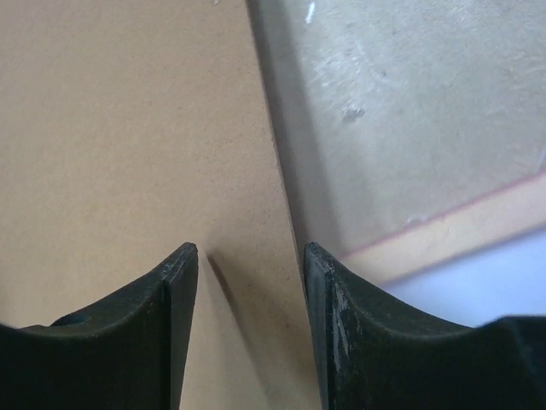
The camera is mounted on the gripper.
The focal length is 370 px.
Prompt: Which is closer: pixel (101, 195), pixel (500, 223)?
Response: Pixel (500, 223), it seems.

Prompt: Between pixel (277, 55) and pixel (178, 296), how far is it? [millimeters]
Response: I get 131 mm.

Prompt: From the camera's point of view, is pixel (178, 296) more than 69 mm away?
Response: Yes.

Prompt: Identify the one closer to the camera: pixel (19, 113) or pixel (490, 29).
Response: Pixel (490, 29) is in front.

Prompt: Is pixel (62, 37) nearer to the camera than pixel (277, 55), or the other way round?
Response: The closer one is pixel (277, 55).

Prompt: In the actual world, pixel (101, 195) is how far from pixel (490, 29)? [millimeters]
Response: Estimated: 205 mm.

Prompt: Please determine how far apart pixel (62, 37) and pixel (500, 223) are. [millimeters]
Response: ~260 mm

